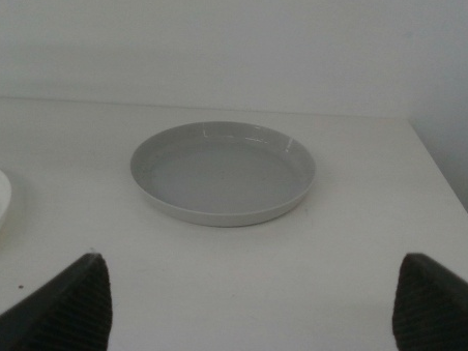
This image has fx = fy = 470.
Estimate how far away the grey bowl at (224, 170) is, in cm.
45.7
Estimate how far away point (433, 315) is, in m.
0.10
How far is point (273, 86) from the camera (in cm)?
61.0
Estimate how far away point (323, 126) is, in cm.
60.0
